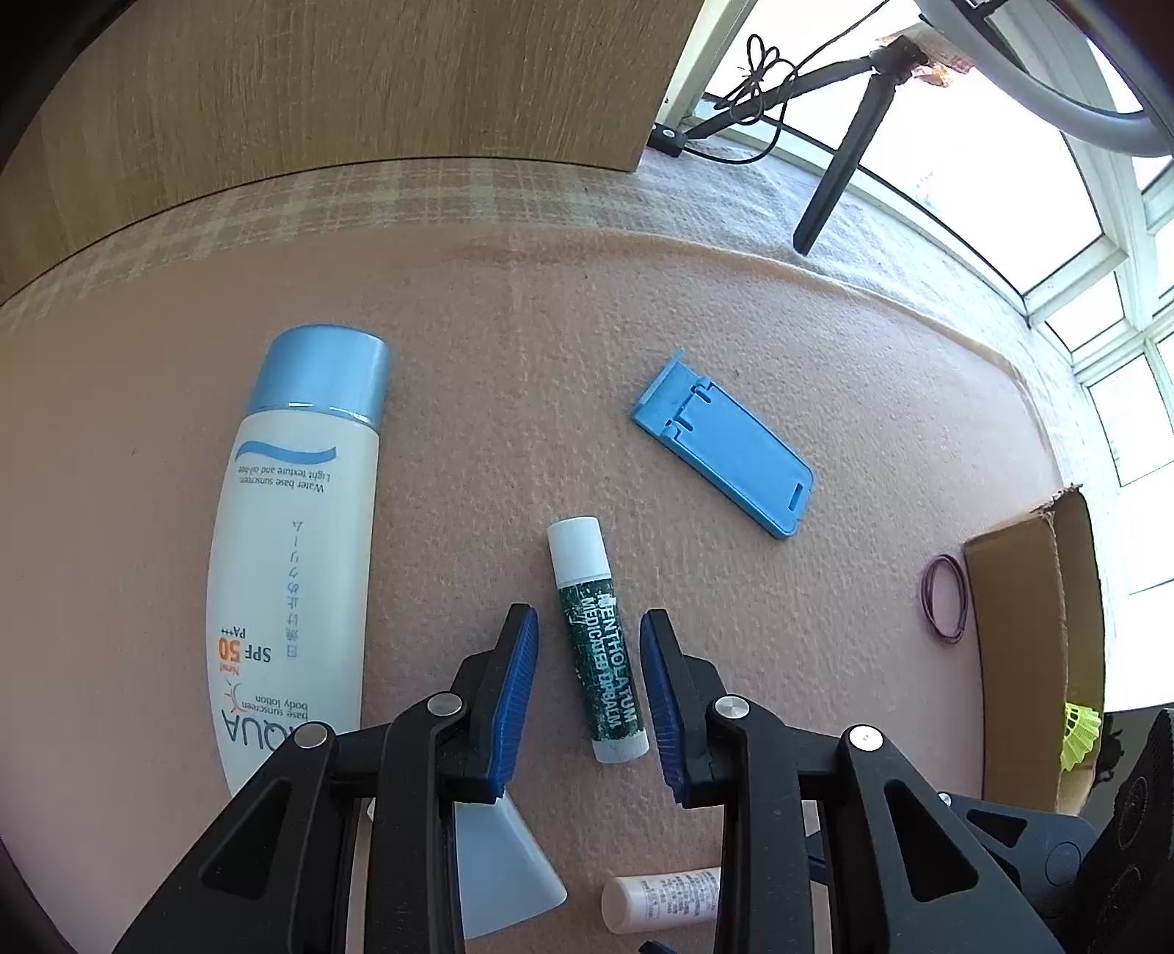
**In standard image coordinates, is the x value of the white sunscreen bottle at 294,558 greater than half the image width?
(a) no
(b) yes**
a

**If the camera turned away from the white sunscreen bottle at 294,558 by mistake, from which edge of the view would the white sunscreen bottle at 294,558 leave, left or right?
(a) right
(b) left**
b

